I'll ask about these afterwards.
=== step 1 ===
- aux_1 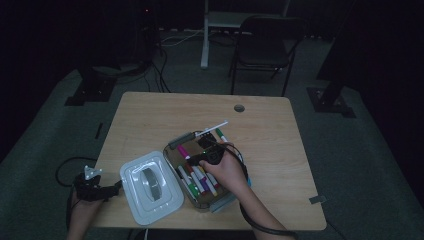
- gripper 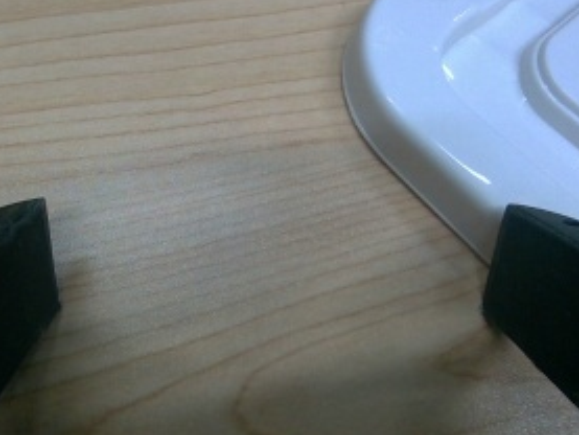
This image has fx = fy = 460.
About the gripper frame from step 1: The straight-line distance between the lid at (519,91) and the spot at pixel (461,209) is 3.9 centimetres.
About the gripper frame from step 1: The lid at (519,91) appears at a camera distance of 12.3 centimetres.
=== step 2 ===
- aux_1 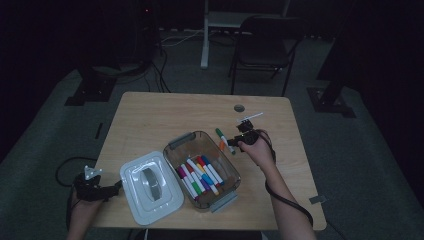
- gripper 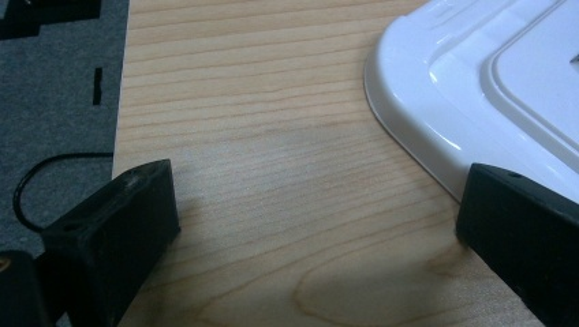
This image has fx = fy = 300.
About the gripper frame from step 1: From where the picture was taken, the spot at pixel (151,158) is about 11.0 centimetres away.
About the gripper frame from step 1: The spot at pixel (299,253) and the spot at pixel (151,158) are 4.4 centimetres apart.
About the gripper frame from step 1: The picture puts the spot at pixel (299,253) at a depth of 10.6 centimetres.
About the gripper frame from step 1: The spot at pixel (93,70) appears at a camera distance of 11.9 centimetres.
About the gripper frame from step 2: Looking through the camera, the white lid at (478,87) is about 11.5 centimetres away.
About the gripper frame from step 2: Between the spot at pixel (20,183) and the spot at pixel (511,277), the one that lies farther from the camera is the spot at pixel (20,183).
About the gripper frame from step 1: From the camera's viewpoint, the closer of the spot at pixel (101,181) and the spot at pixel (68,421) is the spot at pixel (68,421).
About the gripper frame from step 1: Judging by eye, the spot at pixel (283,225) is 10.8 centimetres from the camera.
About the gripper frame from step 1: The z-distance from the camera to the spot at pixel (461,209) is 10.8 centimetres.
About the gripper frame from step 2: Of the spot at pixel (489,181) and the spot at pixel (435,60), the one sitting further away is the spot at pixel (435,60).
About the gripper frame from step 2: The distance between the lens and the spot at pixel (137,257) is 6.6 centimetres.
